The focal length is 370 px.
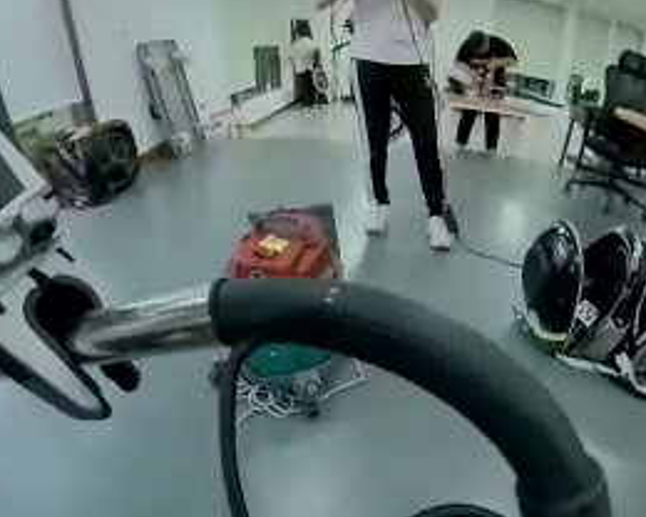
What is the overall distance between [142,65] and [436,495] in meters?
3.84

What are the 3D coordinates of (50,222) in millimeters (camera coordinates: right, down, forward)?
(-165, -31, 201)

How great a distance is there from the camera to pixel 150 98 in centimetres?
335.1

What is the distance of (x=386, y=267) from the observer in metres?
1.73

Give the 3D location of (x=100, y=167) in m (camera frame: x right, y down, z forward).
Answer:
(-1.587, -0.750, 2.535)

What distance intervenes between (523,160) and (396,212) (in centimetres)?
222.7

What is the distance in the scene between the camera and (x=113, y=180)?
267.3 cm

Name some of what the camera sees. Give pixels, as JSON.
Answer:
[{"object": "handle", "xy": [450, 364]}]

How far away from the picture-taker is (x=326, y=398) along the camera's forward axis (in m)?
1.04

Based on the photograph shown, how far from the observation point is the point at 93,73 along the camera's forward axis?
9.299 ft

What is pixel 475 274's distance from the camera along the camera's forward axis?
1.72 meters

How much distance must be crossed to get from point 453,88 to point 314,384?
400.3cm

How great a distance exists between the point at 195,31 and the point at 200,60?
1.115 feet

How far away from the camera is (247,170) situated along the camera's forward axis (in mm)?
3109

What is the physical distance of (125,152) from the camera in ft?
9.08

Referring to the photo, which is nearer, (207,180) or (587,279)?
(587,279)

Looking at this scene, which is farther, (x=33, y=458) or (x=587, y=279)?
(x=587, y=279)

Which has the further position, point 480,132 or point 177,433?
point 480,132
